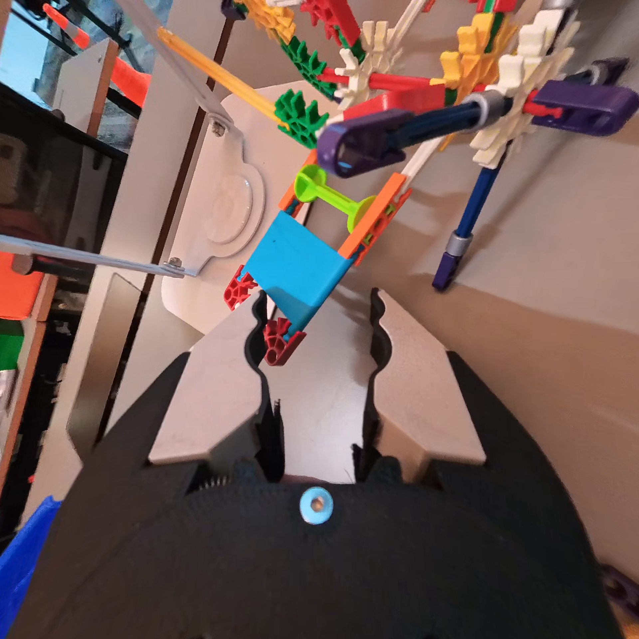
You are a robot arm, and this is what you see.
farther of the point at [314, 82] and the point at [449, 130]: The point at [314, 82]
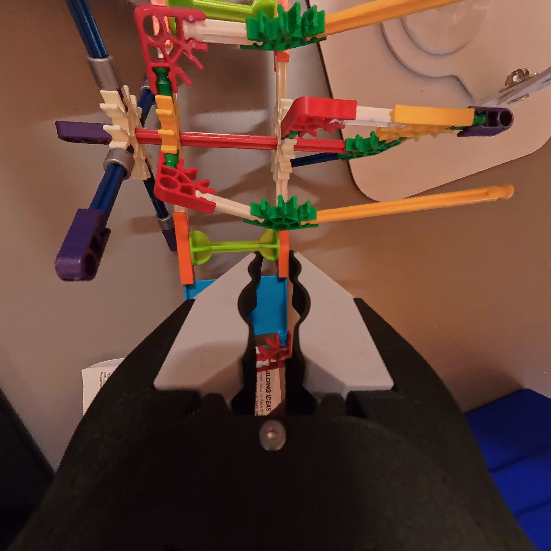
farther of the point at [328, 115] and the point at [239, 194]: The point at [239, 194]
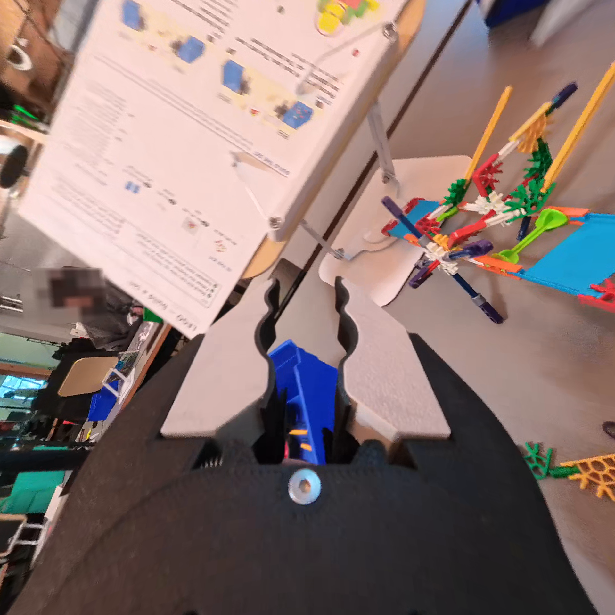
farther of the point at [337, 211] and the point at [161, 607]: The point at [337, 211]
